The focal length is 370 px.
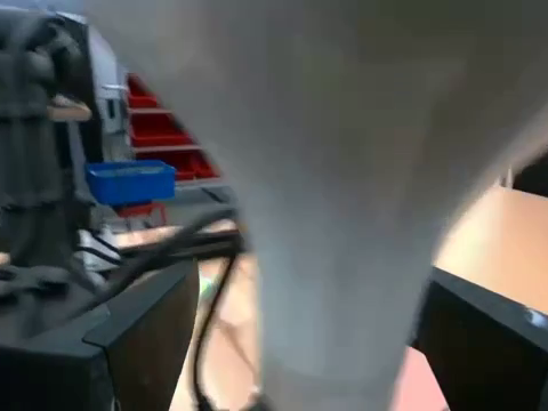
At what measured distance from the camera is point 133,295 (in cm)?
7.7

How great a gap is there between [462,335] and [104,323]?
0.072 metres

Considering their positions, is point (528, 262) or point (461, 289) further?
point (528, 262)

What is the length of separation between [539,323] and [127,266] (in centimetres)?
58.8

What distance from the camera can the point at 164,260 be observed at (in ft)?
2.039

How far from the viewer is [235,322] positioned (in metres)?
0.481

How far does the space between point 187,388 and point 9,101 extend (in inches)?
11.93

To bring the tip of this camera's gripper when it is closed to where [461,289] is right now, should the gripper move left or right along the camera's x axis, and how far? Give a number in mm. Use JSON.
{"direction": "right", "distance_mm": 33}

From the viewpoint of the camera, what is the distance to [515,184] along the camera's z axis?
115.9 cm

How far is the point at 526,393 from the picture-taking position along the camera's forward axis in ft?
0.207

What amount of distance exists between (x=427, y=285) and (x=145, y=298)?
0.219ft

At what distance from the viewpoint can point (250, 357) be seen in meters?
0.418

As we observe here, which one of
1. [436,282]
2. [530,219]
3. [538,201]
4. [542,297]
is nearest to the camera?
[436,282]

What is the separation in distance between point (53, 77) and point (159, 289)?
10.57 inches

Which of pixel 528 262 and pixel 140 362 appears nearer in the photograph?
pixel 140 362

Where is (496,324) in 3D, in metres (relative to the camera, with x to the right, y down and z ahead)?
(0.042, 0.022, 0.070)

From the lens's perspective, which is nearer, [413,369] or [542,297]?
[413,369]

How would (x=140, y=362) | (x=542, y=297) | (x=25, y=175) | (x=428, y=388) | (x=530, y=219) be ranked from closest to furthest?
(x=140, y=362) < (x=25, y=175) < (x=428, y=388) < (x=542, y=297) < (x=530, y=219)

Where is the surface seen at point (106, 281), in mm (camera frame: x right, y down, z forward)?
(-248, 112, 541)

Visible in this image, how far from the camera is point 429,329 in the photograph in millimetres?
93

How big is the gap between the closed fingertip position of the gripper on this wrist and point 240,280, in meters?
0.490

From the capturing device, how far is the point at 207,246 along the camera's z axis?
0.669 meters

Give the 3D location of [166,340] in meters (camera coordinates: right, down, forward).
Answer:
(-0.023, 0.029, 0.079)

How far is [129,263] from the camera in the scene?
1.937 ft

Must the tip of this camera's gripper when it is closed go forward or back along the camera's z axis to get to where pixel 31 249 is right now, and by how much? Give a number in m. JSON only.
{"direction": "forward", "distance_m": 0.142}

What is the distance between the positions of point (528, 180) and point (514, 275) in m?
0.668

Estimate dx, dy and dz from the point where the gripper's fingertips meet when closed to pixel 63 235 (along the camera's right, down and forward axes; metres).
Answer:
(-0.161, 0.003, 0.154)
